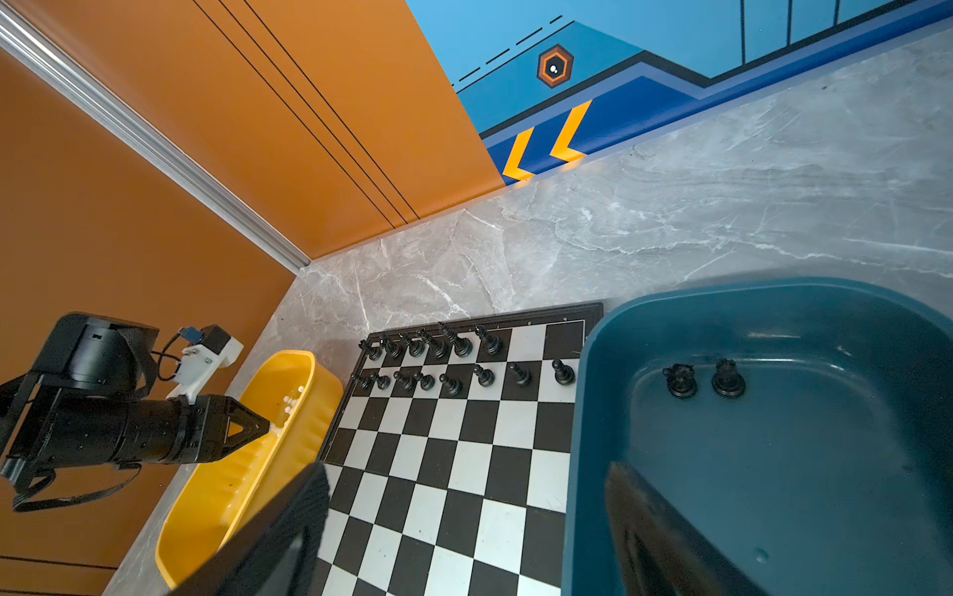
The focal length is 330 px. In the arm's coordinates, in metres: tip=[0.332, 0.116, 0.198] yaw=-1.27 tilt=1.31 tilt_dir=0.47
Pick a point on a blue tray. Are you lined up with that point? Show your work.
Blue tray: at (805, 470)
Going straight down, the gripper lands at: (608, 560)
Error right in the picture ≈ 0.111 m
Error up in the picture ≈ 0.031 m
Picture right, in the arm's axes = (cos(yaw), sin(yaw)) = (cos(-1.27), sin(-1.27)) = (0.296, -0.955)
Picture up, in the arm's axes = (-sin(yaw), cos(yaw)) = (0.955, 0.296)
Move = error right · picture right + error up · picture up = 0.111 · (0.296, -0.955) + 0.031 · (0.955, 0.296) = (0.062, -0.097) m
Goal = tip + move = (0.332, 0.116) + (0.062, -0.097) = (0.394, 0.019) m
Length of the move = √(0.062² + (-0.097)²) = 0.115 m
Lined up (within 0.02 m)? 0.115 ≥ 0.02, so no
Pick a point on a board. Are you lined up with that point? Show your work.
Board: at (448, 470)
Going straight down, the gripper lands at: (608, 560)
Error right in the picture ≈ -0.118 m
Error up in the picture ≈ 0.068 m
Picture right, in the arm's axes = (cos(yaw), sin(yaw)) = (cos(-1.27), sin(-1.27)) = (0.296, -0.955)
Picture up, in the arm's axes = (-sin(yaw), cos(yaw)) = (0.955, 0.296)
Move = error right · picture right + error up · picture up = -0.118 · (0.296, -0.955) + 0.068 · (0.955, 0.296) = (0.030, 0.133) m
Goal = tip + move = (0.332, 0.116) + (0.030, 0.133) = (0.362, 0.249) m
Length of the move = √(0.030² + 0.133²) = 0.136 m
Lined up (within 0.02 m)? 0.136 ≥ 0.02, so no
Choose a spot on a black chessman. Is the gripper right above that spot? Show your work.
Black chessman: at (564, 371)
Going straight down, the gripper lands at: (608, 560)
Error right in the picture ≈ 0.000 m
Error up in the picture ≈ 0.113 m
Picture right, in the arm's axes = (cos(yaw), sin(yaw)) = (cos(-1.27), sin(-1.27)) = (0.296, -0.955)
Picture up, in the arm's axes = (-sin(yaw), cos(yaw)) = (0.955, 0.296)
Move = error right · picture right + error up · picture up = 0.000 · (0.296, -0.955) + 0.113 · (0.955, 0.296) = (0.108, 0.033) m
Goal = tip + move = (0.332, 0.116) + (0.108, 0.033) = (0.440, 0.149) m
Length of the move = √(0.108² + 0.033²) = 0.113 m
Lined up (within 0.02 m)? 0.113 ≥ 0.02, so no
